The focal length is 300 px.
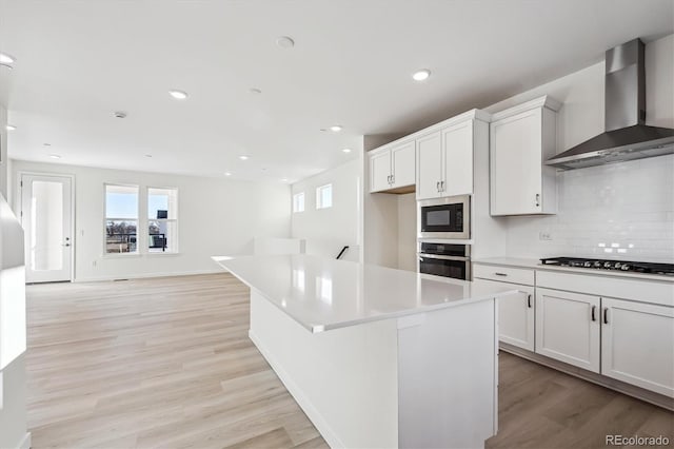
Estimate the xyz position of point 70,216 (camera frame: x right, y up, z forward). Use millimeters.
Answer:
(-5722, 169, 6324)

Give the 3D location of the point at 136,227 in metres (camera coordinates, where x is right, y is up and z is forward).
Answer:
(-4.78, -0.06, 7.04)

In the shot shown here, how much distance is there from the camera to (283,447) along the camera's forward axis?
5.23ft

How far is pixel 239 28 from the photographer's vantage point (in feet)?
6.49

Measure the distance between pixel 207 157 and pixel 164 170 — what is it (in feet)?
6.31

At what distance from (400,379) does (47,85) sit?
3814 mm

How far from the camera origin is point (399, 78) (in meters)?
2.63

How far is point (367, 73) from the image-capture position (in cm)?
255

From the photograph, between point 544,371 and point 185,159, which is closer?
point 544,371

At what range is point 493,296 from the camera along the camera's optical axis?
1270mm

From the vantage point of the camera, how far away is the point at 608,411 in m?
1.88

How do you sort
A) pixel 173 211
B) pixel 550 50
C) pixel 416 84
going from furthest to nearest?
pixel 173 211
pixel 416 84
pixel 550 50

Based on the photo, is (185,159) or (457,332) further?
(185,159)

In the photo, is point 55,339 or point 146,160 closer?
point 55,339

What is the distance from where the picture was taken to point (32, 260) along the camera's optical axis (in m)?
5.98

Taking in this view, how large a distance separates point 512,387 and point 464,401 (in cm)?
115

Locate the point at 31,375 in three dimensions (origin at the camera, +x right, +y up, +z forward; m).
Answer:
(-2.48, -1.22, 2.39)

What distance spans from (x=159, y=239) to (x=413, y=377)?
770cm

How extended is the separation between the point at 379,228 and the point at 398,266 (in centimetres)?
68

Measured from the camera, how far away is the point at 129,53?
7.34ft

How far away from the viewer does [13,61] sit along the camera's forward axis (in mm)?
2311

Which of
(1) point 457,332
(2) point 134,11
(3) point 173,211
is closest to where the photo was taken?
(1) point 457,332

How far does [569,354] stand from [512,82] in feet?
7.71
